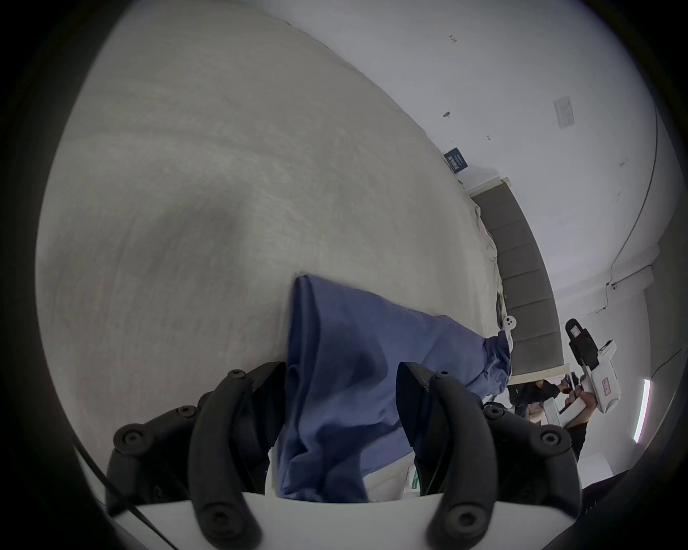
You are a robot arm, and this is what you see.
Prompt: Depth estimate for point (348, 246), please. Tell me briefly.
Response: That's 6 inches.

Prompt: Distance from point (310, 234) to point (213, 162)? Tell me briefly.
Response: About 3 inches.

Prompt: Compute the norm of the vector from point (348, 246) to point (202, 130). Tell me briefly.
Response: Best guess: 6 inches.

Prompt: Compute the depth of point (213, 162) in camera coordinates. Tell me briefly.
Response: Roughly 4 inches.

